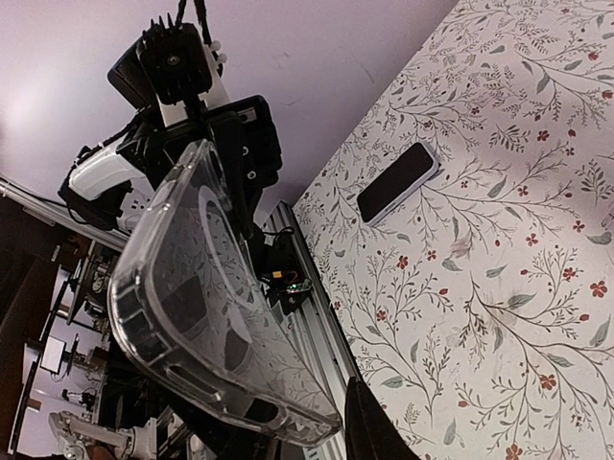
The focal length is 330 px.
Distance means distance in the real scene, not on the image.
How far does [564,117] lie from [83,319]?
168.73 inches

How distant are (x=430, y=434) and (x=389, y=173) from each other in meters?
0.377

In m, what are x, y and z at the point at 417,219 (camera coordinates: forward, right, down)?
(0.436, 0.151, -0.013)

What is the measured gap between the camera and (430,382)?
1.037 ft

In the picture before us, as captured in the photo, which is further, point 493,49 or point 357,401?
point 493,49

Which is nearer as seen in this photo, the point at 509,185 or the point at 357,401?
the point at 357,401

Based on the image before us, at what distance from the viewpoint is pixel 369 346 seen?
0.408m

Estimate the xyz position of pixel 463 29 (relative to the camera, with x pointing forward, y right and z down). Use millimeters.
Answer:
(507, 304, -390)

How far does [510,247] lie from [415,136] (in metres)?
0.268

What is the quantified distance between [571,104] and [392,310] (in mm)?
352

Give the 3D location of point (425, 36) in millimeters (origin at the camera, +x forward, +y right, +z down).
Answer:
(658, 281, -461)

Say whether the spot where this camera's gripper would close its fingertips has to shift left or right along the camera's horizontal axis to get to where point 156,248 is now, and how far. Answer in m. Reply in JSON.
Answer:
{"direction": "left", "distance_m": 0.034}

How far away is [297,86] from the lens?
2.179 ft

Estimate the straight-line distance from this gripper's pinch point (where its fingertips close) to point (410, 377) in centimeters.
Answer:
29.7

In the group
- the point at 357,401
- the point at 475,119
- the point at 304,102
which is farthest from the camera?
the point at 304,102

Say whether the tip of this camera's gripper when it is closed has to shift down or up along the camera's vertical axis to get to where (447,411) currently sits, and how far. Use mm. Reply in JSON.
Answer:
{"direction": "down", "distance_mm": 138}

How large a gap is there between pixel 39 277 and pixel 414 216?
490.3cm

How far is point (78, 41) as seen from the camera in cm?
47.6

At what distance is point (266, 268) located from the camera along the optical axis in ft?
1.913

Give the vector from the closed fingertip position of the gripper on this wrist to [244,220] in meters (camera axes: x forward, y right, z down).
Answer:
(0.094, -0.039, -0.057)

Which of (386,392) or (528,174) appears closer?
(528,174)

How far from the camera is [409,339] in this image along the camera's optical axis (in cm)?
36.5

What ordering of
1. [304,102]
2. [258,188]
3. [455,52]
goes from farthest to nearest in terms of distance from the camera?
1. [304,102]
2. [455,52]
3. [258,188]

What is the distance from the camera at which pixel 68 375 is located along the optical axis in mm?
2571

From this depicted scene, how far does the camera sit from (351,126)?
746 millimetres

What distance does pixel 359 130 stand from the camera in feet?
2.170

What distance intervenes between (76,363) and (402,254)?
3539 mm
